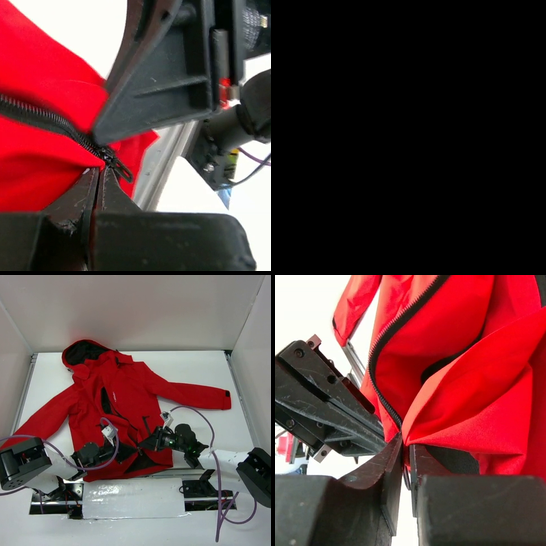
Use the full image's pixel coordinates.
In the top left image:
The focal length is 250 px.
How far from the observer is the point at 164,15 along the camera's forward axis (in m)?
0.14

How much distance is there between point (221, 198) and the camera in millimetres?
390

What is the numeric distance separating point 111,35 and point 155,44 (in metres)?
0.28

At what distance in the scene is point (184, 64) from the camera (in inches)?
6.31

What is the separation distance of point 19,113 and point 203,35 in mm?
116

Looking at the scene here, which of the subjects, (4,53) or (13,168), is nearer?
(13,168)

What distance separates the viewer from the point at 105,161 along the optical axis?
15.5cm

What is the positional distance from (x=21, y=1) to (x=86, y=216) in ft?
1.02

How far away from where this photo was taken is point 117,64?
0.561 ft

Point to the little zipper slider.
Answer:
(117, 162)

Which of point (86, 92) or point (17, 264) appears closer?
point (17, 264)

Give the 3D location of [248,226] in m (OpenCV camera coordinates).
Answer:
(0.177, 0.144, 0.409)

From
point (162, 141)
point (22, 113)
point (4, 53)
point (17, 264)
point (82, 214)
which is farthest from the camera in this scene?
point (162, 141)

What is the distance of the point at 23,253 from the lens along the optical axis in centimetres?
3.1

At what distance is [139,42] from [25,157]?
102 millimetres

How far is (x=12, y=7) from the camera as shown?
0.27m

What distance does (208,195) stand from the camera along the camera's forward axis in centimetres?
36.7

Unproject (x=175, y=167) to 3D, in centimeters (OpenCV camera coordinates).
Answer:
(5.3, 4.2, 34.1)
